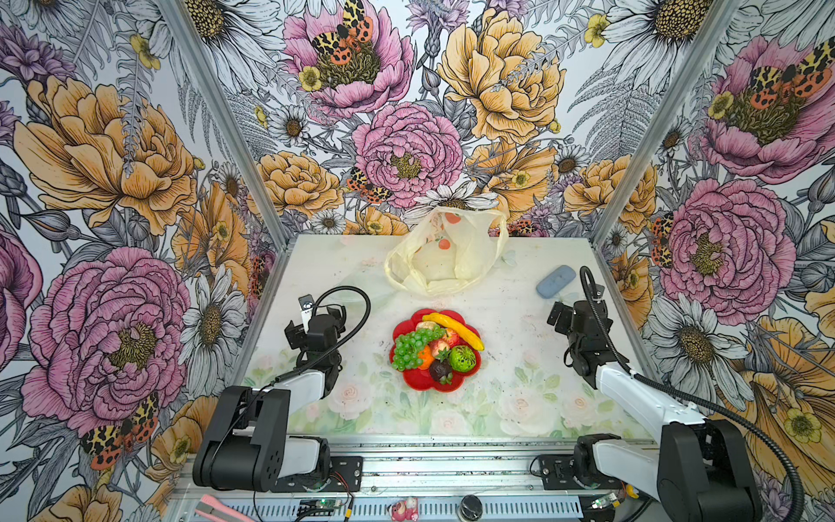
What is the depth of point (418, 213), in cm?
118.4
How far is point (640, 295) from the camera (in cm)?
103.9
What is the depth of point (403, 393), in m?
0.878
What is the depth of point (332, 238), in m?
1.240
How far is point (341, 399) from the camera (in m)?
0.871
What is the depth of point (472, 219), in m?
1.078
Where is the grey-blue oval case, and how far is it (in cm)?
(552, 284), 106.8 cm
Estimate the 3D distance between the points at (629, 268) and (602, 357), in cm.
58.8
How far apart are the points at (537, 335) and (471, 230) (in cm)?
39.3
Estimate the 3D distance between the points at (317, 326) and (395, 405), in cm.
31.2
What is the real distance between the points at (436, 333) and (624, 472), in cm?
48.0
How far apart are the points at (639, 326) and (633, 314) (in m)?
0.044
